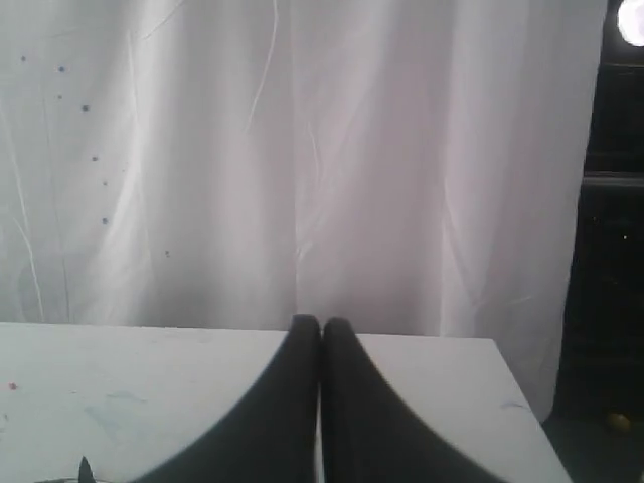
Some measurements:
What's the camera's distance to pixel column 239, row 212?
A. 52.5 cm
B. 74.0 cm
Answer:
B
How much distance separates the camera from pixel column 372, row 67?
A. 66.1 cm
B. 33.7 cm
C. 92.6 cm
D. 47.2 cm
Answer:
A
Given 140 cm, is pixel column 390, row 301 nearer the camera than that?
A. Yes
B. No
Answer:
A
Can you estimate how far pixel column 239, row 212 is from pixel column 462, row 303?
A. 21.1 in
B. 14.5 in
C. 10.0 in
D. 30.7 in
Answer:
B
